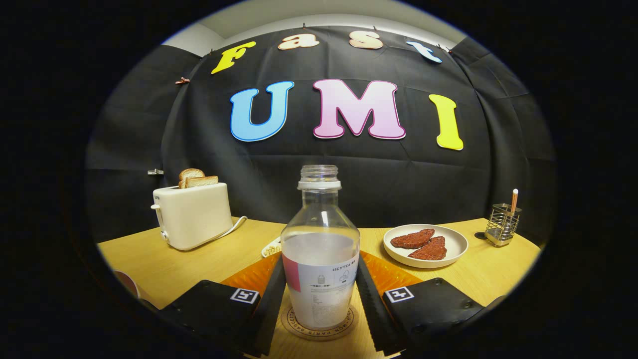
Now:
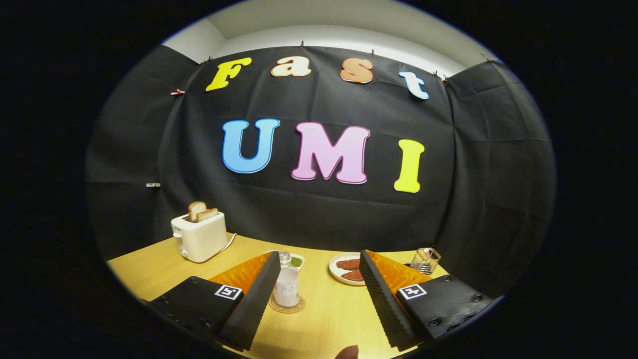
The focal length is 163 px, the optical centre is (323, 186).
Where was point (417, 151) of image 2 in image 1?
[450, 106]
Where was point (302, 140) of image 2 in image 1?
[322, 96]
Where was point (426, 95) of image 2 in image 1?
[439, 60]
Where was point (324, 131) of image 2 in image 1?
[346, 86]
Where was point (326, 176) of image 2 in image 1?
[356, 132]
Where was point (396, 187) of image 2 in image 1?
[439, 143]
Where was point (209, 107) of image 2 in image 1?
[215, 86]
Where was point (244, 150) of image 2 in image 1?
[256, 116]
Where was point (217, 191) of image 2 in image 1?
[225, 167]
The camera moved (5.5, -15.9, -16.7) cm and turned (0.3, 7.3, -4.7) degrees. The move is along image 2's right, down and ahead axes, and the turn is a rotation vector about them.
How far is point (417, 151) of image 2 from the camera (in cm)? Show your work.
In image 1: (450, 106)
Lens distortion: too large to triangulate
Depth by eye ~ 72.1 cm
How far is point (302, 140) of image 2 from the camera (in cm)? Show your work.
In image 1: (322, 96)
Lens distortion: too large to triangulate
Depth by eye ~ 72.2 cm
